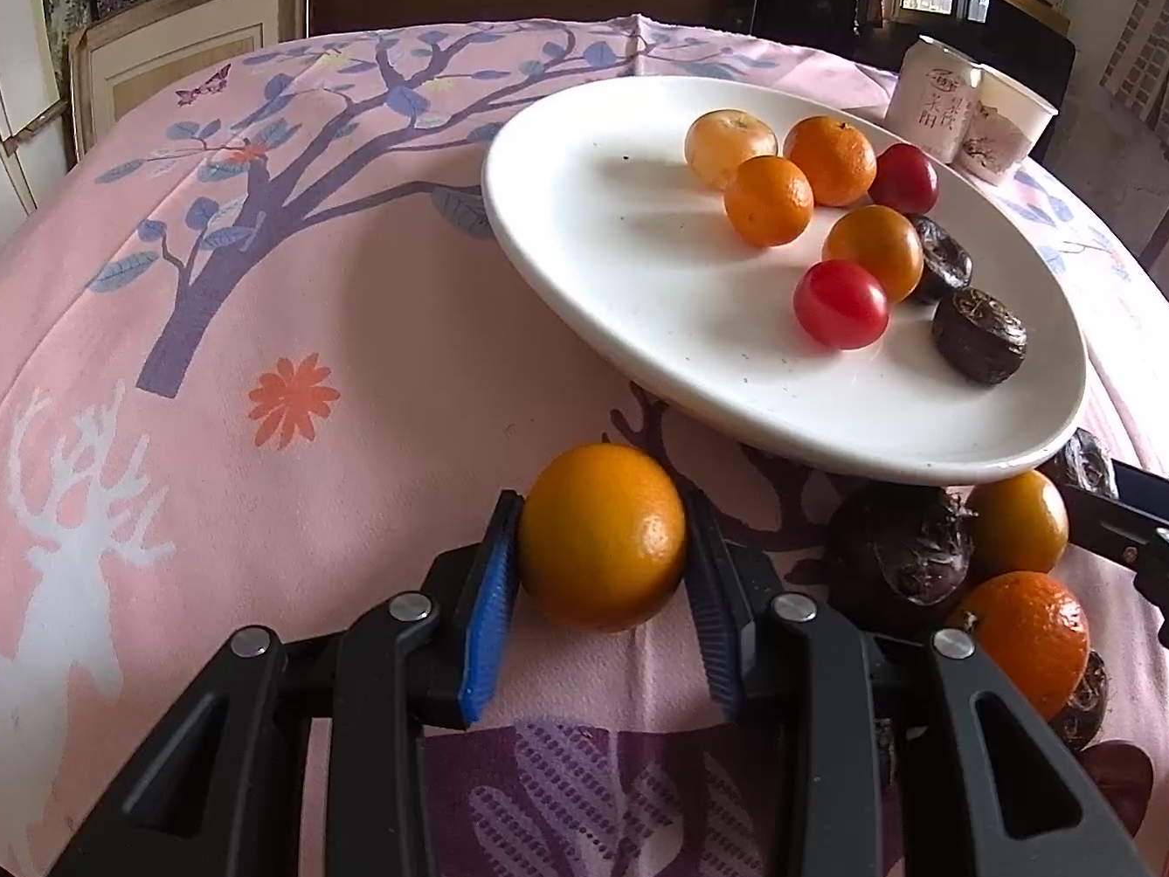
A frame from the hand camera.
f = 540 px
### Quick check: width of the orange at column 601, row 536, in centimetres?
3.4 centimetres

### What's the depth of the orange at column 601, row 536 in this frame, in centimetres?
9.7 centimetres

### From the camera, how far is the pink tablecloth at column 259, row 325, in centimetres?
16.2 centimetres

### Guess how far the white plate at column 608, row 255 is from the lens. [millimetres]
189 millimetres

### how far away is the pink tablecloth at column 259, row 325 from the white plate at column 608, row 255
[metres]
0.129 metres

